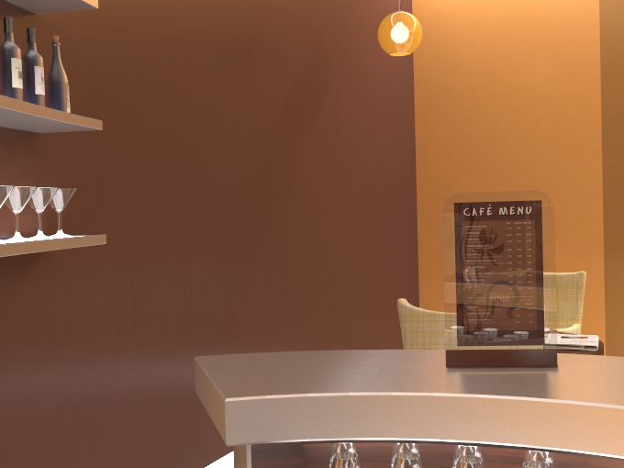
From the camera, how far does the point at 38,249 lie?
248 cm

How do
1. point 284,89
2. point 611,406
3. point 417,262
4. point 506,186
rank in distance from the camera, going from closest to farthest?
point 611,406 < point 284,89 < point 506,186 < point 417,262

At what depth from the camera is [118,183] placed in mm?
3624

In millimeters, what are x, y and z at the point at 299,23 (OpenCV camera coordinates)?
(-84, -1410, 5441)

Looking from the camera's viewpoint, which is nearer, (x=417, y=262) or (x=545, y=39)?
(x=545, y=39)

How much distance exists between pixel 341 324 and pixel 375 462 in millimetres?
4027

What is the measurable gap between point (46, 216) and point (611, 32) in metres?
4.54

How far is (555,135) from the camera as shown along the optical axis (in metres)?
6.25

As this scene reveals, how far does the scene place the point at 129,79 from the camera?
3.73 meters

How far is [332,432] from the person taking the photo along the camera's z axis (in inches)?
67.2

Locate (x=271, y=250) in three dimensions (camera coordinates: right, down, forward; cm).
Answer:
(-26, 10, 510)

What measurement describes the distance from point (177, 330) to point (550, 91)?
11.9 ft

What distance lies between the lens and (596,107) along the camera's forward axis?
19.9 feet

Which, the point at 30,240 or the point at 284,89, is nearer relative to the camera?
the point at 30,240

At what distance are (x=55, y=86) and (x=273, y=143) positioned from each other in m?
2.37

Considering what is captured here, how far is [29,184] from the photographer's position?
9.63ft

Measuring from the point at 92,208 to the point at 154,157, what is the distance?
0.63m

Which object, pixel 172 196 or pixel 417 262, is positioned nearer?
pixel 172 196

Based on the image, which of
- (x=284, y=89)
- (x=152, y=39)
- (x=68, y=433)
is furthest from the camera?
(x=284, y=89)

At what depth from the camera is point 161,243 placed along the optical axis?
13.1ft

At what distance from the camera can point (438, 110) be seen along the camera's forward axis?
267 inches

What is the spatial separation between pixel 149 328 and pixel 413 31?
108 inches

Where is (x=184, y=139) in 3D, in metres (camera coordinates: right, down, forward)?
(-0.67, -0.50, 4.23)
